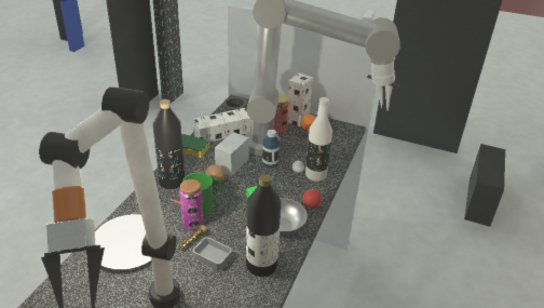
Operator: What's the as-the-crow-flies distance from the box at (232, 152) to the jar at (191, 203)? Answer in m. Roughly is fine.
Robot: Roughly 0.3 m.
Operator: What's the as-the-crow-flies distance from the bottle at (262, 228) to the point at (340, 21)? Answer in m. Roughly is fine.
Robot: Roughly 0.7 m.
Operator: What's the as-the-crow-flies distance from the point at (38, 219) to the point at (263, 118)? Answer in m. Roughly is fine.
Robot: Roughly 1.5 m.
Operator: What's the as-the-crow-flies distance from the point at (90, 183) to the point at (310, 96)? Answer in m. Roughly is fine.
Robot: Roughly 1.4 m.
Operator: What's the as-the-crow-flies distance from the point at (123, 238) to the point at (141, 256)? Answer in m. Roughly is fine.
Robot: Roughly 0.1 m.
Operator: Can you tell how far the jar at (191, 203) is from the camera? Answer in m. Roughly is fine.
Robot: Roughly 1.5 m.
